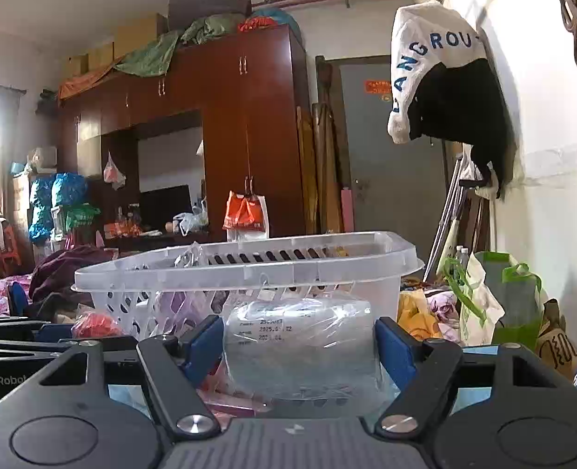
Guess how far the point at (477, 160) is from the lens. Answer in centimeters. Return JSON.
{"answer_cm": 116.3}
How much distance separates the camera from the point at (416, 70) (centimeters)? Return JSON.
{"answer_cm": 108.3}
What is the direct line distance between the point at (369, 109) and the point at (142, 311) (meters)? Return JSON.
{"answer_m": 2.732}
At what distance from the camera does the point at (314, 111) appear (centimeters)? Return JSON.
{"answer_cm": 282.8}
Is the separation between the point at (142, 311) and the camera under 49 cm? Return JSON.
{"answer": true}
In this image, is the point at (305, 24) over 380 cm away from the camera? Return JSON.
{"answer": false}
